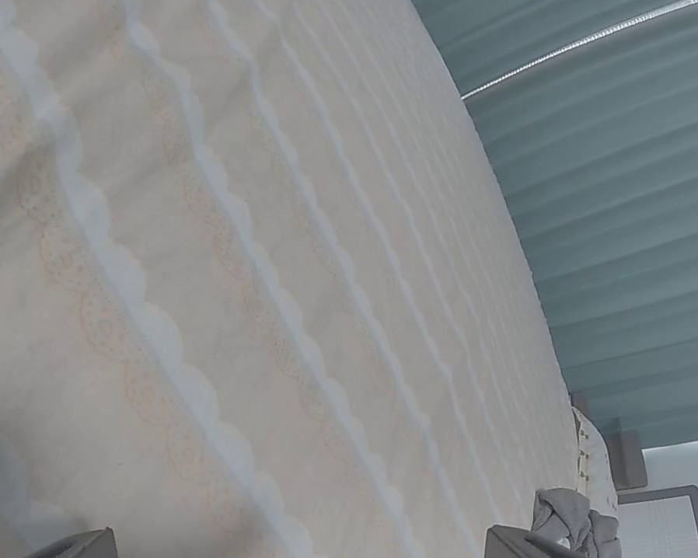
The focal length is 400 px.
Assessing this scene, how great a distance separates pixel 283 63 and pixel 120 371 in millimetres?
266

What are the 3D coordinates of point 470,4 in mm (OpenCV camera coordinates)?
(471, -1032, 1368)

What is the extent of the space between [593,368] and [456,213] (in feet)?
4.717

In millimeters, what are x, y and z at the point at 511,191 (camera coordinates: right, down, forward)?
(631, -348, 1543)

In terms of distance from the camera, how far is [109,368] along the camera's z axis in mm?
122

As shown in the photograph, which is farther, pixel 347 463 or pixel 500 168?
pixel 500 168

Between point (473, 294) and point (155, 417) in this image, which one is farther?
point (473, 294)

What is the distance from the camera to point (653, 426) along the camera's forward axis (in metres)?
1.549

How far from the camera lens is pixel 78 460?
0.100 meters

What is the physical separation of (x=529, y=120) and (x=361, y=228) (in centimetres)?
141.2

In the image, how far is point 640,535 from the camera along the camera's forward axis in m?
1.097

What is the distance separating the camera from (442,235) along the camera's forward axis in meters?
0.498

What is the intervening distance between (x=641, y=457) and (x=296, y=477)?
1.935m

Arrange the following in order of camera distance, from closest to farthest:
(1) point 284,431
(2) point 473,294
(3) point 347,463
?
(1) point 284,431 < (3) point 347,463 < (2) point 473,294

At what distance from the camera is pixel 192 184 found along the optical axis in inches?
7.25

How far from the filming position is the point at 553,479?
29.07 inches

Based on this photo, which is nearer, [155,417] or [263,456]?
[155,417]

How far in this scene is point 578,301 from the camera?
1.555m

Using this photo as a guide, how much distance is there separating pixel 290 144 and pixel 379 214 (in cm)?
11.3

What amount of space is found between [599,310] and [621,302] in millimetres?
94

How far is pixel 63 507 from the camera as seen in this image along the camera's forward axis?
0.090 m

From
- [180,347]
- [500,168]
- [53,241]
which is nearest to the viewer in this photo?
[53,241]

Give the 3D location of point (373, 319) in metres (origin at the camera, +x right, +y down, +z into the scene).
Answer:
(0.018, 0.029, 0.287)
